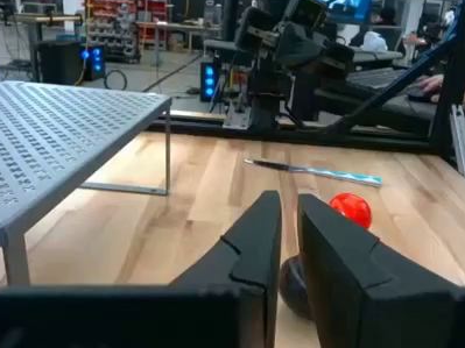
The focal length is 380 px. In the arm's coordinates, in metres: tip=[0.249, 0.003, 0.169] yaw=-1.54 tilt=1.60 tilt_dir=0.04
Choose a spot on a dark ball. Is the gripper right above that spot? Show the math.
Dark ball: pixel (294, 295)
Going straight down, the gripper lands: below the image
Error right in the image ≈ 0.031 m
Error up in the image ≈ 0.138 m
Image right, in the arm's axes = (cos(yaw), sin(yaw)) = (cos(-1.54), sin(-1.54)) = (0.031, -1.000)
Image up, in the arm's axes = (-sin(yaw), cos(yaw)) = (1.000, 0.031)
Move = error right × image right + error up × image up = 0.031 × (0.031, -1.000) + 0.138 × (1.000, 0.031) = (0.139, -0.027) m
Goal = tip + move = (0.249, 0.003) + (0.139, -0.027) = (0.388, -0.024) m
Distance to move = √(0.139² + (-0.027)²) = 0.142 m
Lined up (within 0.02 m)? 0.142 ≥ 0.02, so no
